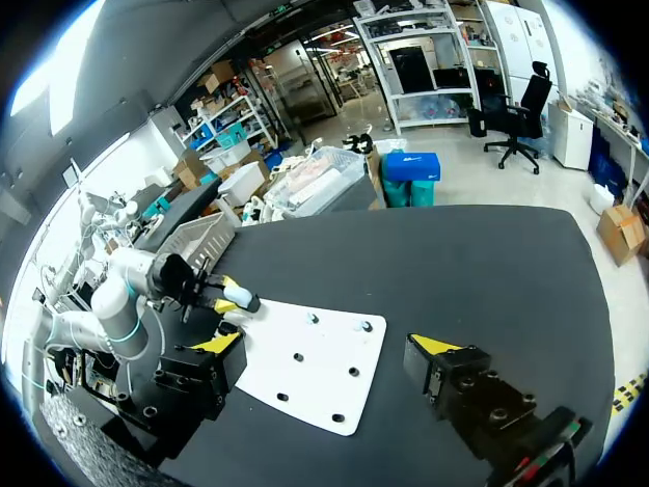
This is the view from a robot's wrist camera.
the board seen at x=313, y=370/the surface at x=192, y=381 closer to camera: the surface at x=192, y=381
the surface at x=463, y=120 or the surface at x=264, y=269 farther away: the surface at x=463, y=120
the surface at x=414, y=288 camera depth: 28.2 centimetres
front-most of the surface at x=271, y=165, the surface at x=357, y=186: the surface at x=357, y=186
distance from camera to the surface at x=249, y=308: 33.5 centimetres
